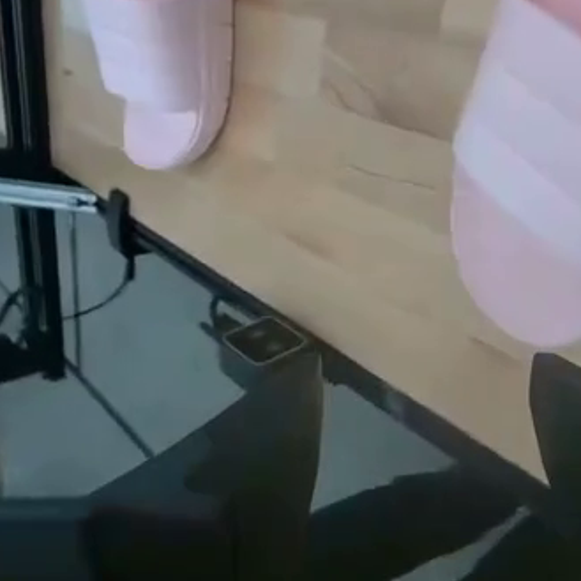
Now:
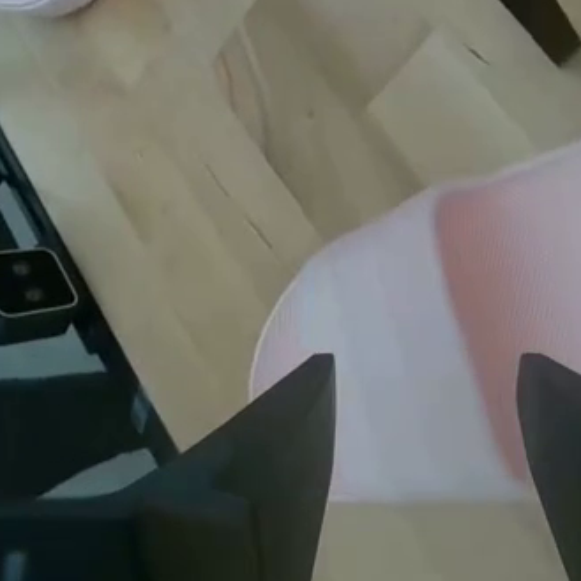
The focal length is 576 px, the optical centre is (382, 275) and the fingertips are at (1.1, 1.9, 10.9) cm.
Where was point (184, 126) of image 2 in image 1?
[322, 152]
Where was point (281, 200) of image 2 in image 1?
[417, 144]
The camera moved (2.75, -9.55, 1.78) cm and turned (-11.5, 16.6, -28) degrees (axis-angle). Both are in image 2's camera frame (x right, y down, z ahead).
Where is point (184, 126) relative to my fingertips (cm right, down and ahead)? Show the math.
Match in image 1: (322, 152)
Lens distortion: small
Corrected for the turn = (322, 152) rotated by (11.5, -16.6, 28) degrees = (246, -44)
Parallax in y = -44 - 126 = -170 px
Pixels from centre = -44 - 275 = -319 px
Depth = (focal length * move down - pixels from centre * move ahead) / parallax = (576 * (-9.55) - (-319) * 1.78) / (-170) = (-5500.8 - (-567.82)) / (-170) = -4932.98 / (-170) = 29.0 cm
Right of the camera = (x - centre x) * depth / focal length = (184 - 382) * 29.0 / 576 = -10.0 cm
Down from the camera = (y - centre y) * depth / focal length = (126 - 275) * 29.0 / 576 = -7.5 cm
Offset = (right, down, depth) - fingertips = (-10.0, -7.5, 29.0) - (1.1, 1.9, 10.9) = (-11.1, -9.4, 18.1) cm
Would closing now pinch that exact spot? no
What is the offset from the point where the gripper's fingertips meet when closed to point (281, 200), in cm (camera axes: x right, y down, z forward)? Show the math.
Match in image 1: (417, 144)
Lens distortion: small
Corrected for the turn = (417, 144) rotated by (11.5, -16.6, 28) degrees = (343, 11)
Parallax in y = 11 - 200 = -189 px
Pixels from centre = 11 - 275 = -264 px
Depth = (focal length * move down - pixels from centre * move ahead) / parallax = (576 * (-9.55) - (-264) * 1.78) / (-189) = (-5500.8 - (-469.92)) / (-189) = -5030.88 / (-189) = 26.6 cm
Right of the camera = (x - centre x) * depth / focal length = (281 - 382) * 26.6 / 576 = -4.7 cm
Down from the camera = (y - centre y) * depth / focal length = (200 - 275) * 26.6 / 576 = -3.5 cm
Offset = (right, down, depth) - fingertips = (-4.7, -3.5, 26.6) - (1.1, 1.9, 10.9) = (-5.8, -5.4, 15.7) cm
Would closing now pinch that exact spot? no
